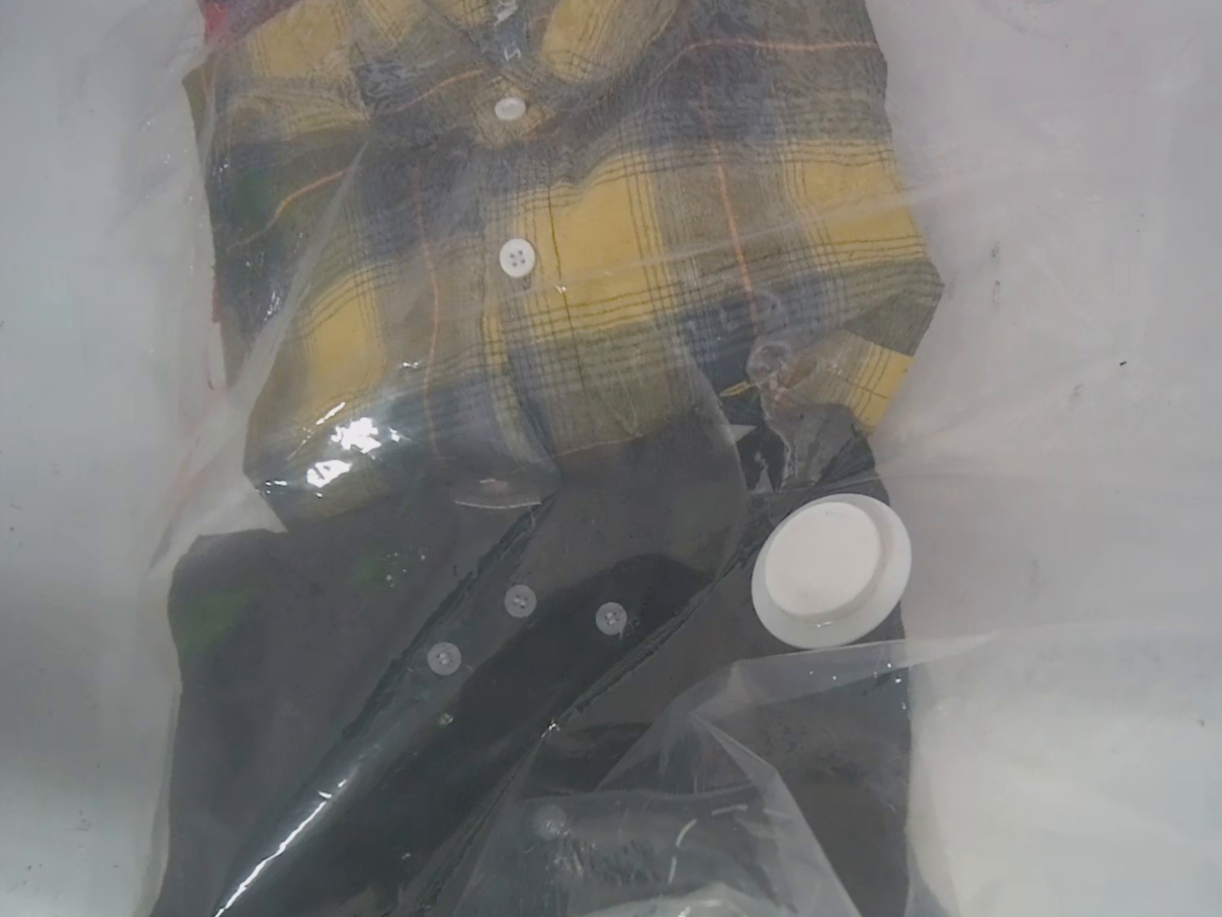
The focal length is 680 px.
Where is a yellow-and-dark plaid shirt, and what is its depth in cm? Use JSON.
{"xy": [617, 105], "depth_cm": 25.4}
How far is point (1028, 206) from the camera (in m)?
0.295
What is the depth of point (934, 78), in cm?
30.6
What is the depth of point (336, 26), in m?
0.294
